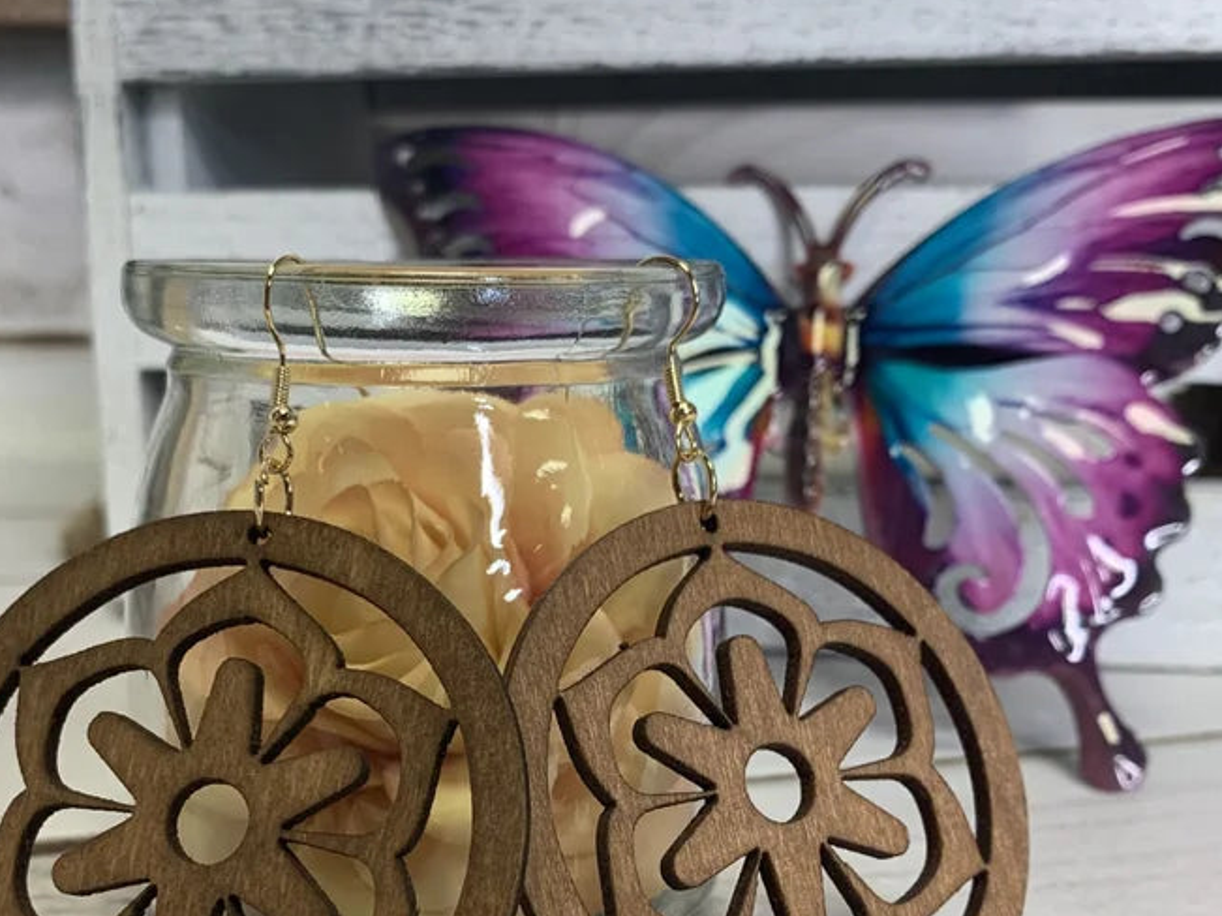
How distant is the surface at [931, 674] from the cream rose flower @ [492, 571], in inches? Approximately 1.9 in.
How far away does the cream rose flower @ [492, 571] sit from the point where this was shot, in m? I'd say 0.232 m.
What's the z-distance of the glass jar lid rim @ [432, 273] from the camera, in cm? I'd estimate 22.6 cm.
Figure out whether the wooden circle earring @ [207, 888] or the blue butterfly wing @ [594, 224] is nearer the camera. The wooden circle earring is closest.
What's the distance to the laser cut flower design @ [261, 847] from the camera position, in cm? Close to 21.6 cm.
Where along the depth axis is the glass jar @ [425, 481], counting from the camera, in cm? 23.2 cm, roughly.
